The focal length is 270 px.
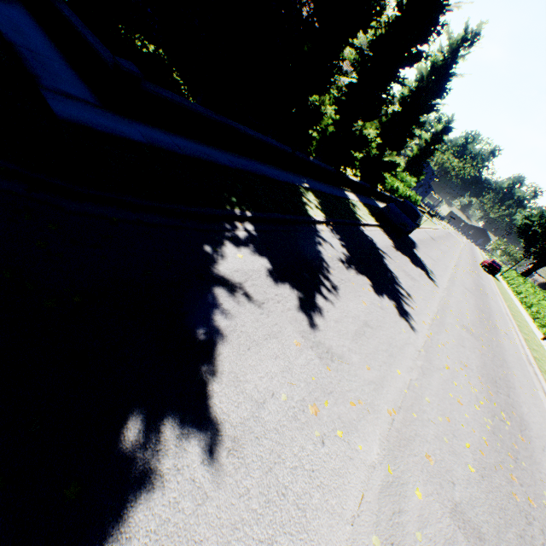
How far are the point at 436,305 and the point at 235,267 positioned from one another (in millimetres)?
8283

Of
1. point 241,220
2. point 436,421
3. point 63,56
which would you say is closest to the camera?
point 436,421

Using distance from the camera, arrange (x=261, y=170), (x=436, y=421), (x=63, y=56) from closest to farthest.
(x=436, y=421) → (x=63, y=56) → (x=261, y=170)

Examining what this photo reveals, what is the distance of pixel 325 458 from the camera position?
2.81 metres

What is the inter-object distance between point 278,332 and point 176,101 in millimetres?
6160

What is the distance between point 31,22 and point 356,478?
37.9 ft

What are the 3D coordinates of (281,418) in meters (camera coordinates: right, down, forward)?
(0.08, 1.52, 2.86)

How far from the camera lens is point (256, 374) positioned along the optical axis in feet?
10.1

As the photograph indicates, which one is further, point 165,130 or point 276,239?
point 165,130

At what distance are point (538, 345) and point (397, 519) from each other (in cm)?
1910

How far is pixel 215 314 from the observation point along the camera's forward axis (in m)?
3.39

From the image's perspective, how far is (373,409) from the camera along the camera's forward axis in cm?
379

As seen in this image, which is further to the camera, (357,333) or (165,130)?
(165,130)

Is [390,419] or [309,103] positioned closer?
[390,419]

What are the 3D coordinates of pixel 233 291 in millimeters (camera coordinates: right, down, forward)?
(-570, 264, 3922)

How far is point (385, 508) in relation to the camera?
2783mm

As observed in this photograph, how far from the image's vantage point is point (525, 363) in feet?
36.6

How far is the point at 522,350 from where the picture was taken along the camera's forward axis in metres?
12.6

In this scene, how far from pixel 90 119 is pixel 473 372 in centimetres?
1014

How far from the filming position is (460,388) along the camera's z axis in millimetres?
5852

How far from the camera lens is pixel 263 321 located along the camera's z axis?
3.82 metres

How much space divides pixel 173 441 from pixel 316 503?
140 centimetres

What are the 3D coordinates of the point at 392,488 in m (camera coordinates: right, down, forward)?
(1.31, 2.38, 3.01)
